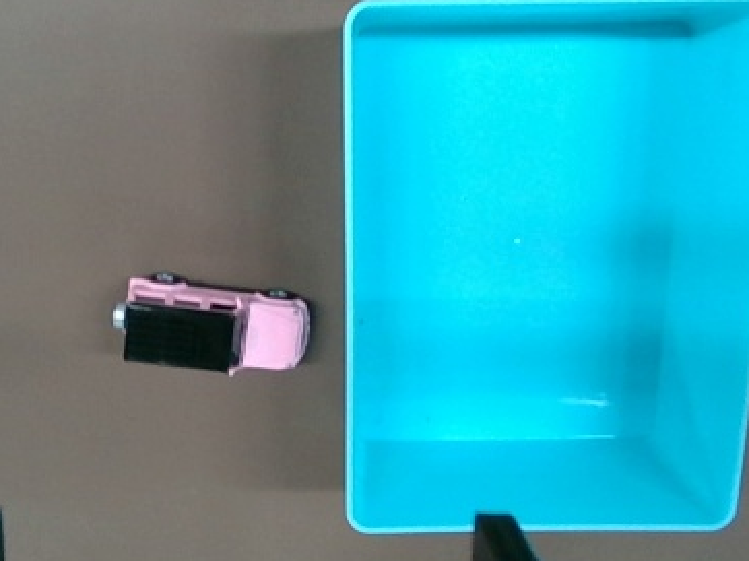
1. If the gripper and the pink jeep toy at (176, 322) were listed in the camera's left-to-right order, would the pink jeep toy at (176, 322) come first?
yes
2. Gripper yanks the pink jeep toy at (176, 322) sideways, camera view: which way does it go, right or left?
right
